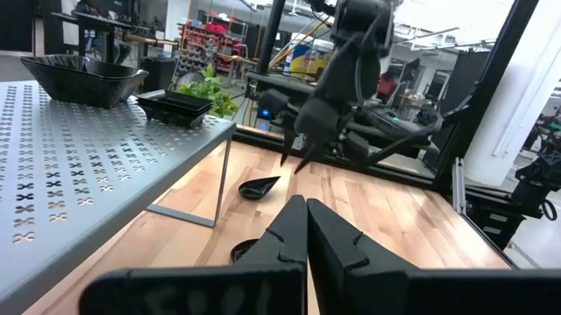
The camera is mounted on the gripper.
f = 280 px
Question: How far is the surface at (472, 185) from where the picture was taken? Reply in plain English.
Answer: The surface at (472, 185) is at a depth of 77 centimetres.

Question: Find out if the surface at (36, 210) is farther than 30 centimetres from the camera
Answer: no

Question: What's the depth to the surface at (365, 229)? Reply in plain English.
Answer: In camera coordinates, the surface at (365, 229) has a depth of 49 centimetres.

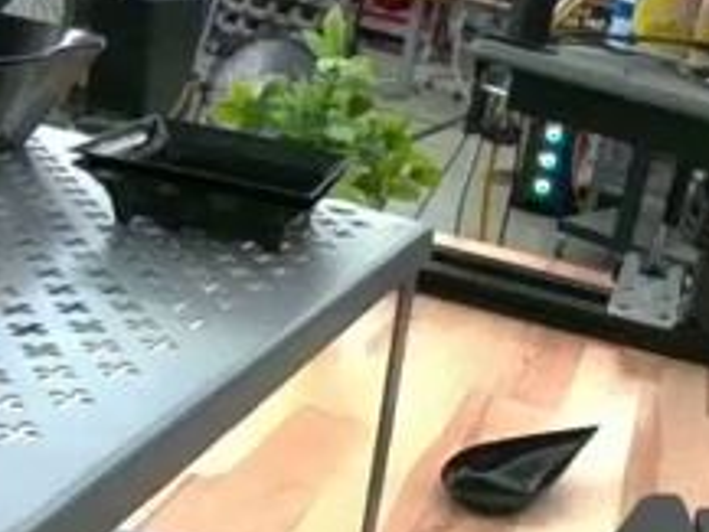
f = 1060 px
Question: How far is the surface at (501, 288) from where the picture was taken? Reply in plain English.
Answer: The surface at (501, 288) is at a depth of 75 centimetres.

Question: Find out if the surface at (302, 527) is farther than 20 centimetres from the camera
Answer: yes

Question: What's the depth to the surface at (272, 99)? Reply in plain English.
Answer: In camera coordinates, the surface at (272, 99) has a depth of 68 centimetres.

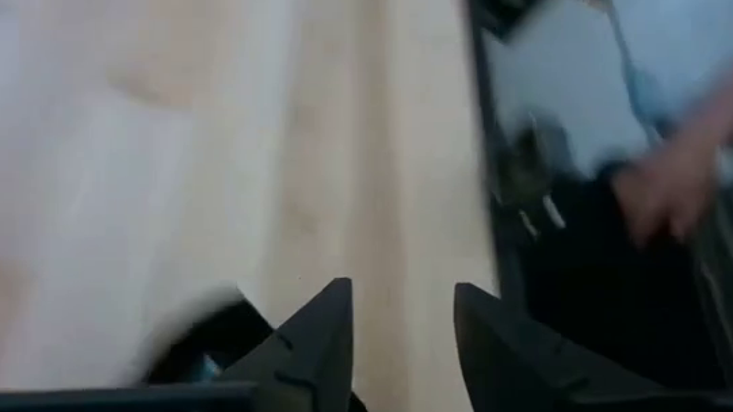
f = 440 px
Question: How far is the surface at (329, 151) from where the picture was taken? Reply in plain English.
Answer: The surface at (329, 151) is at a depth of 31 centimetres.

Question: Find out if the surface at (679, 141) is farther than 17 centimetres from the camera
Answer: yes

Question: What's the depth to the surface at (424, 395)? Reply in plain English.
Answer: In camera coordinates, the surface at (424, 395) has a depth of 26 centimetres.

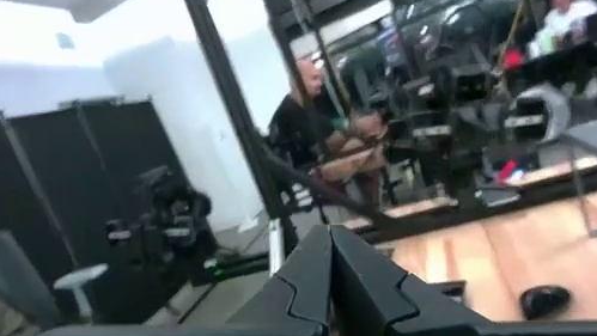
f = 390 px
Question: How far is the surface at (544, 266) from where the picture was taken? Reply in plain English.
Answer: The surface at (544, 266) is at a depth of 49 centimetres.

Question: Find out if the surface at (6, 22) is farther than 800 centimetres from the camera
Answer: no

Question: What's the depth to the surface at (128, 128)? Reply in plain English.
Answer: In camera coordinates, the surface at (128, 128) has a depth of 367 centimetres.

